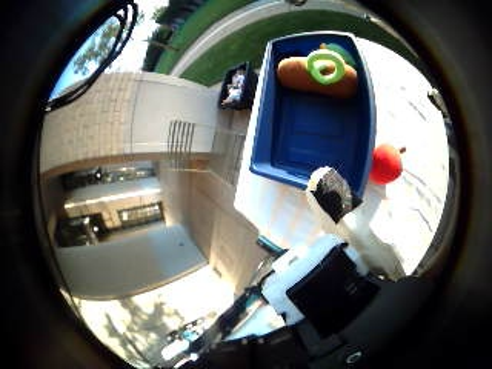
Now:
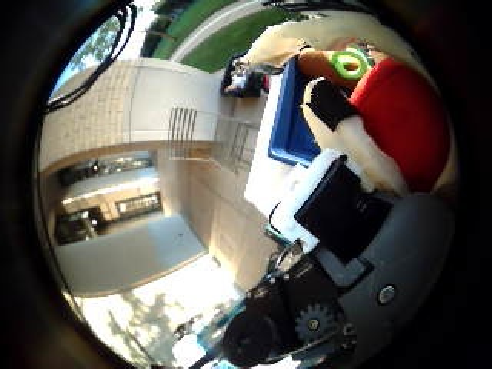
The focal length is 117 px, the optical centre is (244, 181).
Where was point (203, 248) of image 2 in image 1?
[204, 259]
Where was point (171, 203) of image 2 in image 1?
[172, 213]
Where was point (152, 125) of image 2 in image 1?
[153, 137]
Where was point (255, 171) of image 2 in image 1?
[244, 183]
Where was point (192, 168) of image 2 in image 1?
[193, 179]
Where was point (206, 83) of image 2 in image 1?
[204, 97]
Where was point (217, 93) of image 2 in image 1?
[215, 106]
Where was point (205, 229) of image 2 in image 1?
[205, 240]
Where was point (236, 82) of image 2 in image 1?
[232, 95]
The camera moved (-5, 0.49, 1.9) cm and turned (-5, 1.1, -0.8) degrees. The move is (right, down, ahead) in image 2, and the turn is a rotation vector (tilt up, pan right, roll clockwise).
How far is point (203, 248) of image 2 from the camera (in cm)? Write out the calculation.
In image 1: (204, 259)
Lens distortion: too large to triangulate
Depth by eye ~ 299.5 cm
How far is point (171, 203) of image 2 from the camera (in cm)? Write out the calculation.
In image 1: (172, 213)
Lens distortion: too large to triangulate
Depth by eye ~ 377.6 cm
